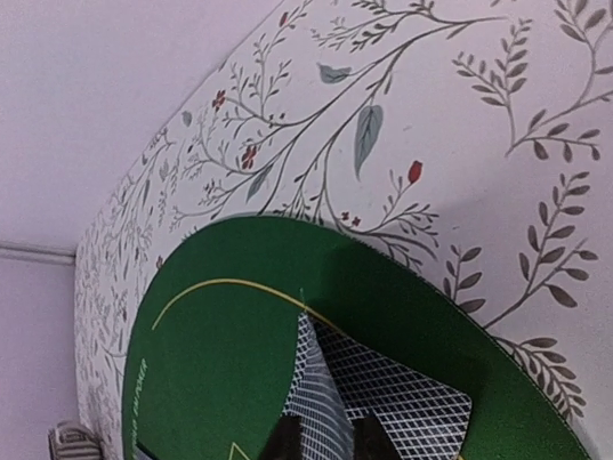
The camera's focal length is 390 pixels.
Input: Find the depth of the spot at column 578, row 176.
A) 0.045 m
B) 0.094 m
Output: B)
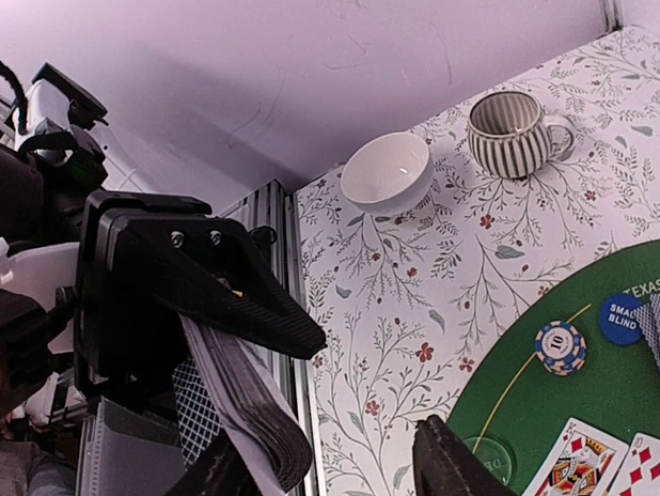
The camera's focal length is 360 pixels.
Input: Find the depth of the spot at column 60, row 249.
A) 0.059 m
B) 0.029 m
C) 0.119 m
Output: C)
